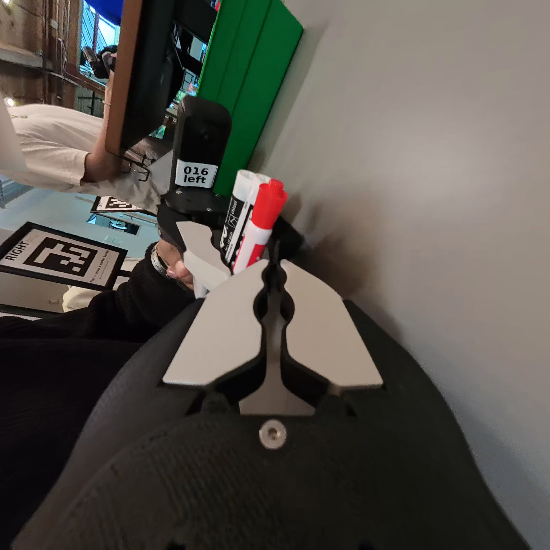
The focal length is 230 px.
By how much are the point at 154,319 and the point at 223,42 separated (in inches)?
15.52

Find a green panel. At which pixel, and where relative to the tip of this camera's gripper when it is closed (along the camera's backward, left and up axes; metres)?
(247, 89), offset (-0.178, 0.039, 0.253)

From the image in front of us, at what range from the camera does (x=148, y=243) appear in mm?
4329

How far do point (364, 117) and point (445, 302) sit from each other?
0.459 feet

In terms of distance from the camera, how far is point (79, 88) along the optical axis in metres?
4.703

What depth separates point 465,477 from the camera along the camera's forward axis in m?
0.048

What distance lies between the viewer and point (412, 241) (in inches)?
4.38

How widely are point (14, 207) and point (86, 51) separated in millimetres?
4297

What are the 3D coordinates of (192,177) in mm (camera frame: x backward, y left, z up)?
(-239, 85, 101)

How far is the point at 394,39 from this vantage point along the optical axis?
0.505 feet

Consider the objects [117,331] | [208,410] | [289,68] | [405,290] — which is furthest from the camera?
[117,331]

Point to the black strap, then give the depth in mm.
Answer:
[293, 235], 202 mm

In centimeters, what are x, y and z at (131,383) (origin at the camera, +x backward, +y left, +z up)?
(-6.4, 4.0, -3.0)

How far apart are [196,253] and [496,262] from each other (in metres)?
0.168

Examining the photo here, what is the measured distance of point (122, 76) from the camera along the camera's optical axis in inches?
21.20

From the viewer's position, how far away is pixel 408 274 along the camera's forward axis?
0.109 meters

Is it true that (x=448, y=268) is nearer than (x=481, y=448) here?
No

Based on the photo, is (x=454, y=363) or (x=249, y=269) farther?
(x=249, y=269)

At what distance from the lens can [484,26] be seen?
0.344ft
